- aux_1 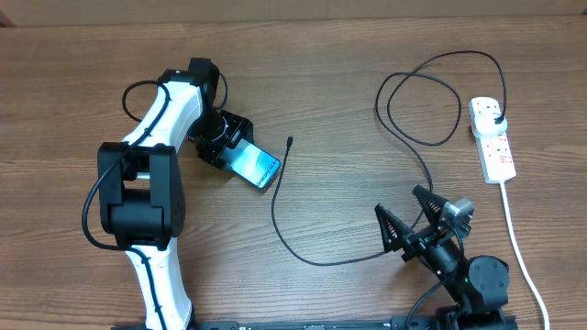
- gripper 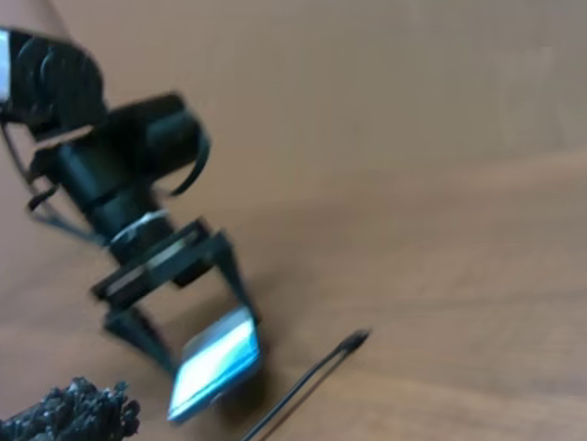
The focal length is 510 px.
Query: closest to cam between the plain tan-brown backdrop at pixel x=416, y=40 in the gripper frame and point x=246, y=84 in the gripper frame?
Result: the plain tan-brown backdrop at pixel x=416, y=40 in the gripper frame
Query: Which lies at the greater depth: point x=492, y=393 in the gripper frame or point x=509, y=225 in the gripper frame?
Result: point x=509, y=225 in the gripper frame
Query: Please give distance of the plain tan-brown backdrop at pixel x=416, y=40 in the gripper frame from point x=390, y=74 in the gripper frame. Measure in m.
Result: about 0.058 m
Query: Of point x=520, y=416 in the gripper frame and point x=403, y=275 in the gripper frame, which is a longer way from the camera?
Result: point x=403, y=275 in the gripper frame
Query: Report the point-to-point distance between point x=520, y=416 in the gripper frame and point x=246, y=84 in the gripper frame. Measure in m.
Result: about 0.657 m
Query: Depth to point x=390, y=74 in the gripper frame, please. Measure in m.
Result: about 0.655 m
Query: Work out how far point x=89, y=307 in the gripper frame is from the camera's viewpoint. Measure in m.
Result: about 0.760 m
